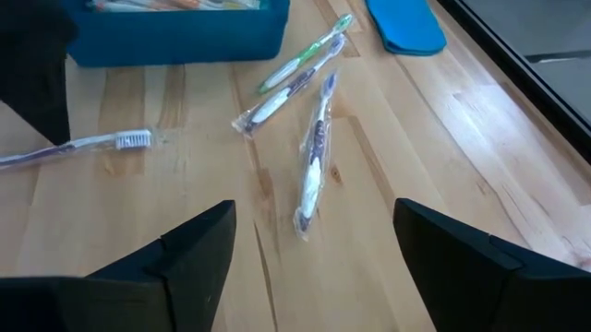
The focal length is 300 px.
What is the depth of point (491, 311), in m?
0.06
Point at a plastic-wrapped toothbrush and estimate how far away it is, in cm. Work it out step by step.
Pixel: (317, 151)
Endpoints: (304, 153), (328, 157)
Size in the image = sqrt((328 - 304)^2 + (157 - 153)^2) = 24 px
True size ≈ 2.3 cm
Depth = focal length * true size / size in the image = 300 * 2.3 / 24 = 28.8 cm
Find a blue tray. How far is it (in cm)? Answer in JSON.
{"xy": [183, 36], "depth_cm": 32.0}
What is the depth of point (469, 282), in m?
0.07
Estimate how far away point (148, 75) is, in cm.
33.8
